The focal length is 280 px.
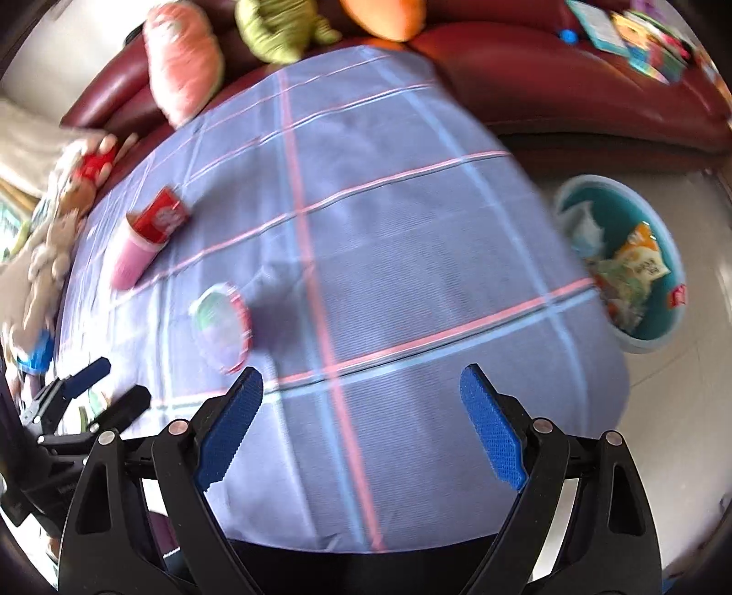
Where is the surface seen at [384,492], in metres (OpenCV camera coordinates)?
(0.015, 0.130, 0.152)

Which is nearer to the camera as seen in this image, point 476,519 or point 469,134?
point 476,519

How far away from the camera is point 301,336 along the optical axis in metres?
0.205

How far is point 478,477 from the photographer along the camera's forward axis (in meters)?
0.141

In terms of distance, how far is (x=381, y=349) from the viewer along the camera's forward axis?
187 millimetres

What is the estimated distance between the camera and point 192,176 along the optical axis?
0.339 metres

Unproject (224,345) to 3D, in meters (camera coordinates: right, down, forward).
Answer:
(-0.106, 0.038, 0.196)

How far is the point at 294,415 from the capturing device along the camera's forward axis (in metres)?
0.184

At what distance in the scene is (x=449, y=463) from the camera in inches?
5.91

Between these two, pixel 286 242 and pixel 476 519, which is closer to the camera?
pixel 476 519

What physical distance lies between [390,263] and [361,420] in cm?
11.4

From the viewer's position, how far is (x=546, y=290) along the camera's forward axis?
172 mm

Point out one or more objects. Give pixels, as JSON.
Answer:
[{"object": "teal bin", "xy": [641, 256]}]

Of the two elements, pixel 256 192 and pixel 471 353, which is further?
pixel 256 192

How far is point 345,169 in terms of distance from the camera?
10.15 inches

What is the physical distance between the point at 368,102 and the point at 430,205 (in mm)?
194

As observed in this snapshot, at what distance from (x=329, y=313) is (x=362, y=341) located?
0.033m

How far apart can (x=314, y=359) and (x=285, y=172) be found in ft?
0.667
